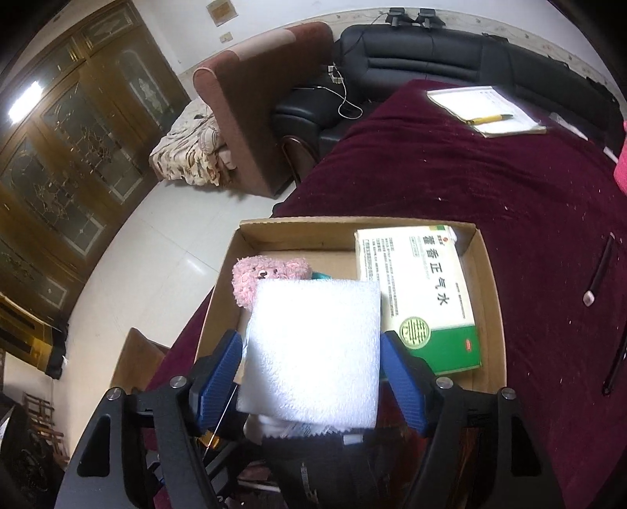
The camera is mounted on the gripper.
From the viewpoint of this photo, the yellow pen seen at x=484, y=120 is two hundred fifty-five millimetres away.
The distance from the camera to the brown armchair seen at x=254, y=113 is nine hundred eighty-six millimetres.
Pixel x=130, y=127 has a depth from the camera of one thousand seven hundred twenty-five millimetres.
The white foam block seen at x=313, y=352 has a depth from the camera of one hundred ten millimetres.
